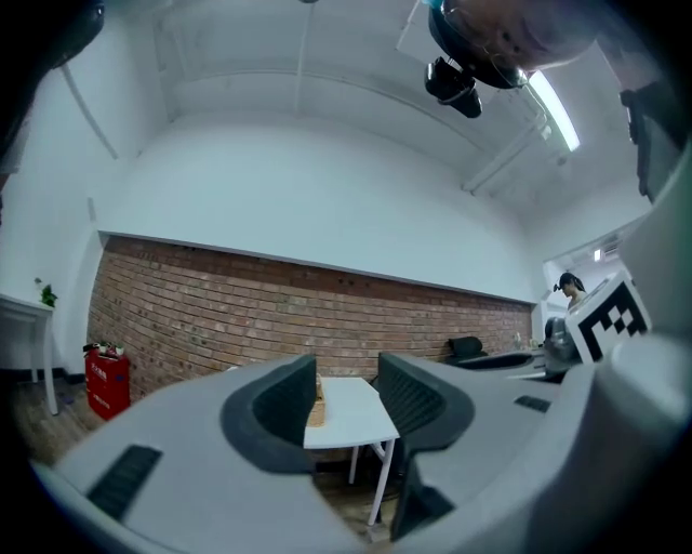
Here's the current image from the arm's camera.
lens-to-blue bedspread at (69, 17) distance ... Not in the image.
depth at the spot at pixel (450, 273) ... 1186 millimetres.
the table at (347, 409)-to-spot at pixel (347, 277) depth gap ... 549 millimetres.
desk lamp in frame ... False.
larger camera distance the spot at pixel (287, 282) or the spot at pixel (374, 203) ... The spot at pixel (374, 203).
